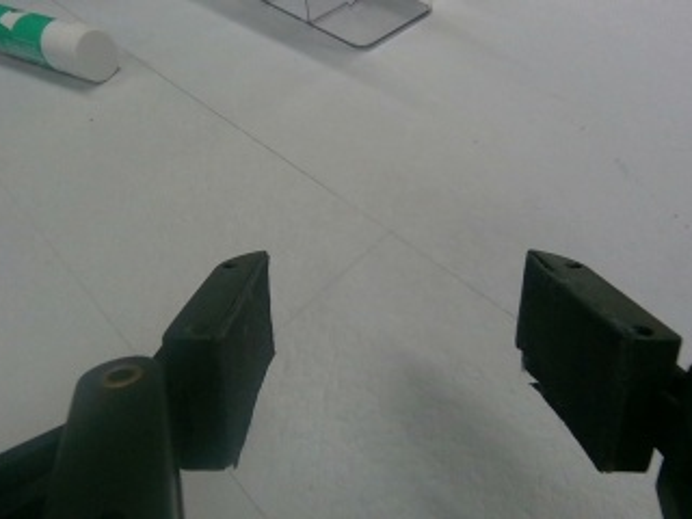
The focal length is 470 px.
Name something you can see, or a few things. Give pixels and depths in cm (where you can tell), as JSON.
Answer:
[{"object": "clear box", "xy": [351, 16]}, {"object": "glue stick", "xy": [35, 35], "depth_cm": 23.8}]

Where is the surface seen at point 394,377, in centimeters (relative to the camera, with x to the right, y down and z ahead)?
(1.5, 3.6, 14.5)

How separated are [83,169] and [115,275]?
6.6 centimetres

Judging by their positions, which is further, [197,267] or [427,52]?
[427,52]

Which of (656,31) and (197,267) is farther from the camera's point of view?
(656,31)

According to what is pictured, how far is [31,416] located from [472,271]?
151 mm

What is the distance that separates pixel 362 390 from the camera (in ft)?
0.472

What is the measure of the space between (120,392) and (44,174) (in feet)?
0.618

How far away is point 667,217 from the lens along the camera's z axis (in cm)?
17.1

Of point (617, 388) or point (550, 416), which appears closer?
point (617, 388)

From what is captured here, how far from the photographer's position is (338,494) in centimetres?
12.8

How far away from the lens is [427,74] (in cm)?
23.2

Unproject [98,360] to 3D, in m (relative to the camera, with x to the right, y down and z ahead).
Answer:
(-0.082, 0.033, 0.157)

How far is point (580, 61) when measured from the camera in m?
0.229

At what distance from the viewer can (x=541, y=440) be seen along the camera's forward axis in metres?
0.131

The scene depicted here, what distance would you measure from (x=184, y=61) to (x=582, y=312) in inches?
9.76

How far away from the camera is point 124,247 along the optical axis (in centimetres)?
18.3

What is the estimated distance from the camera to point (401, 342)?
15.2 cm
